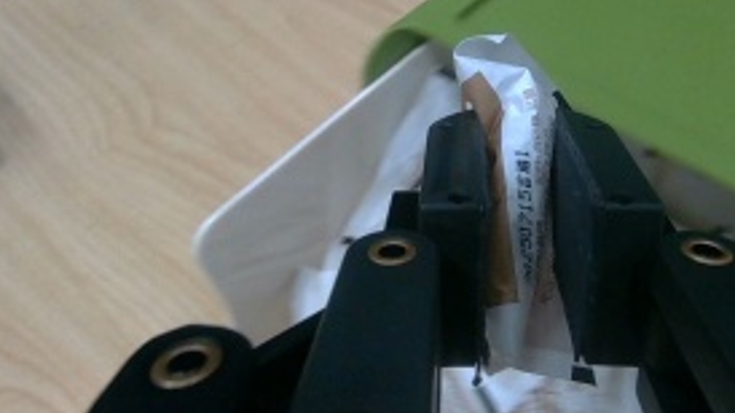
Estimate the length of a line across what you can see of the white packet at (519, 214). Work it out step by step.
Physical size ≈ 6.7 cm
Edges: (500, 37), (537, 370)
Apparent size = √((537 − 500)² + (370 − 37)²) = 335 px
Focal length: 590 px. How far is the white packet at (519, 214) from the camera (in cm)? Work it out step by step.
Depth = focal length × physical size / apparent size = 590 × 6.7 / 335 = 11.8 cm
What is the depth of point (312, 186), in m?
0.17
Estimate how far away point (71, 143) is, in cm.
31.5
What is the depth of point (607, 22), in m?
0.18
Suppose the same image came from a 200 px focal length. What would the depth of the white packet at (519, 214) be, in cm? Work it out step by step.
Depth = focal length × physical size / apparent size = 200 × 6.7 / 335 = 4.0 cm
